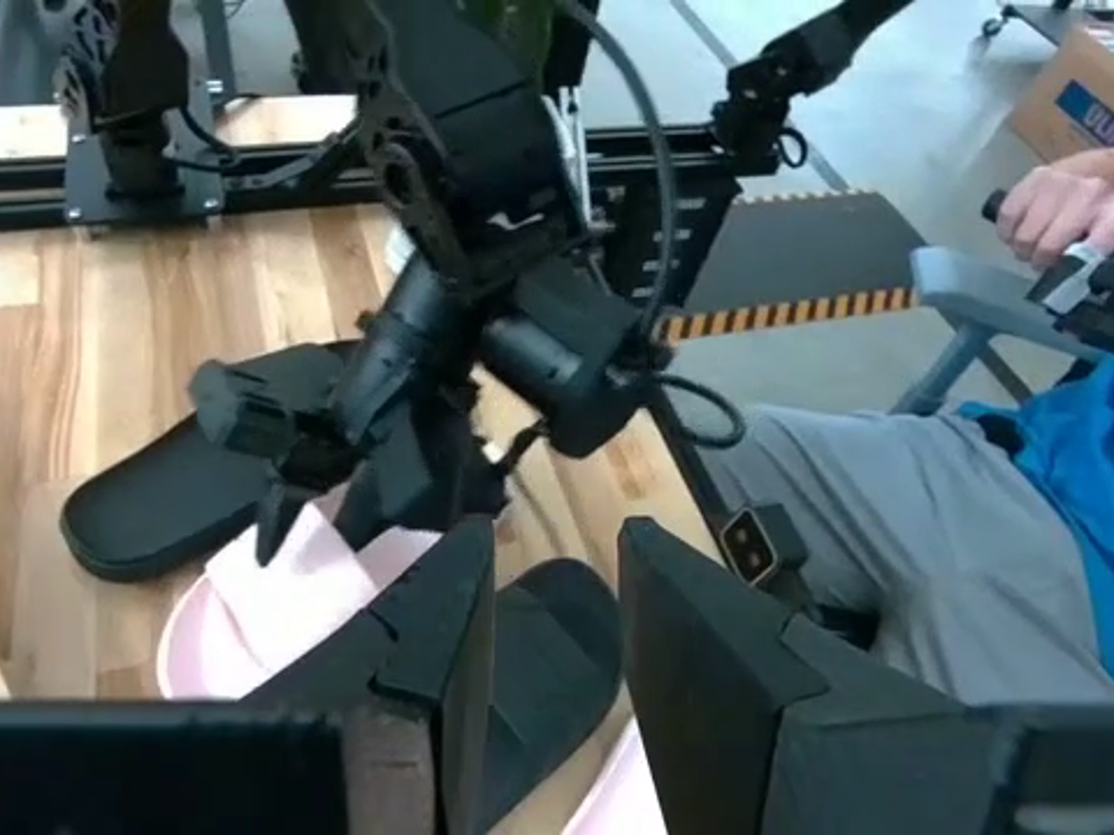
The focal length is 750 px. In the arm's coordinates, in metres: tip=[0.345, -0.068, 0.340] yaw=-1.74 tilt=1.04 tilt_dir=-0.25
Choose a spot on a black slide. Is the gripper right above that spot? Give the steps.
Black slide: pixel (161, 509)
Going straight down, the gripper lands: below the picture
Offset right in the picture ~ -0.182 m
Offset up in the picture ~ 0.198 m
Picture right, in the arm's axes = (cos(yaw), sin(yaw)) = (cos(-1.74), sin(-1.74)) = (-0.168, -0.986)
Picture up, in the arm's axes = (-sin(yaw), cos(yaw)) = (0.986, -0.168)
Move = offset right * picture right + offset up * picture up = -0.182 * (-0.168, -0.986) + 0.198 * (0.986, -0.168) = (0.226, 0.146) m
Target = tip + move = (0.345, -0.068) + (0.226, 0.146) = (0.571, 0.078) m
Distance to move = sqrt(0.226**2 + 0.146**2) = 0.269 m
Lined up (within 0.02 m)? 0.269 >= 0.02, so no
